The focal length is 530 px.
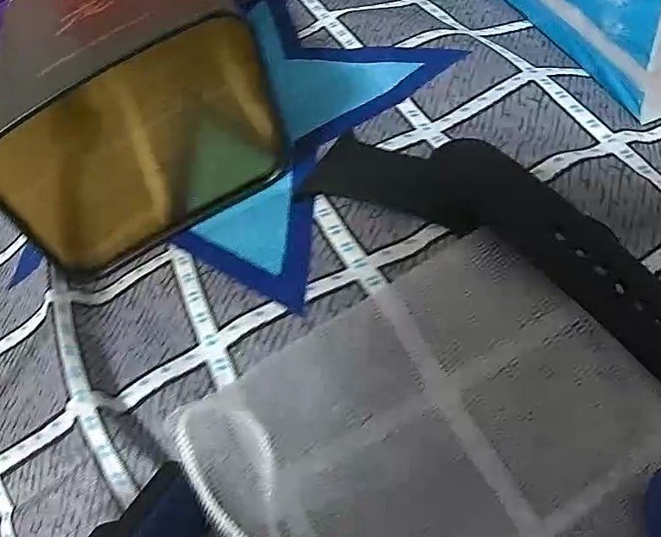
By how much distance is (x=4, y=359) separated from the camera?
14.5 centimetres

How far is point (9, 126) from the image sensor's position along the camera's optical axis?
0.365ft

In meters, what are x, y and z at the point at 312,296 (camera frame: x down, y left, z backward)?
(0.007, 0.005, -0.137)

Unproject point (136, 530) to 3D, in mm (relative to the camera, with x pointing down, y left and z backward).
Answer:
(46, 37, -83)

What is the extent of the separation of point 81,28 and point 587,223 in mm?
147

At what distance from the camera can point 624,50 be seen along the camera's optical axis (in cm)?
13.7

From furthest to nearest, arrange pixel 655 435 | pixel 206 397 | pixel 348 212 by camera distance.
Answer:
pixel 348 212 > pixel 206 397 > pixel 655 435

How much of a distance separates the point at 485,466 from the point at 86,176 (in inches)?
4.89

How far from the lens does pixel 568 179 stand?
0.14 meters

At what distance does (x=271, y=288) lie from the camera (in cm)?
14.1

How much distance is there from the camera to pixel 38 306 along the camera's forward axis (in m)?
0.15

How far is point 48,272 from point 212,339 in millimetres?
65

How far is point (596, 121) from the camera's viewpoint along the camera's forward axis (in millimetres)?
151

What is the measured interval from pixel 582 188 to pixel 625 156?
0.02m

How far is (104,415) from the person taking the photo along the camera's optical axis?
0.13 m

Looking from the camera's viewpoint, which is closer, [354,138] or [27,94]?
[27,94]

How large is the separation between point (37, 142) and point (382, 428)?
0.359 ft

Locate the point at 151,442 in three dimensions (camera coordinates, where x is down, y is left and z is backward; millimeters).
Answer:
(42, 46, -123)

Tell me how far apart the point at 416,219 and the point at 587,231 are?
4.6 cm

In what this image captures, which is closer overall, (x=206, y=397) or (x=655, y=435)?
(x=655, y=435)

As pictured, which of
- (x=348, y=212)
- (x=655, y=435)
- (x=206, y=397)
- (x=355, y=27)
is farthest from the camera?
(x=355, y=27)

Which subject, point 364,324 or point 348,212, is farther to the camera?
point 348,212

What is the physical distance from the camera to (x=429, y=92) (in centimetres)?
17.3
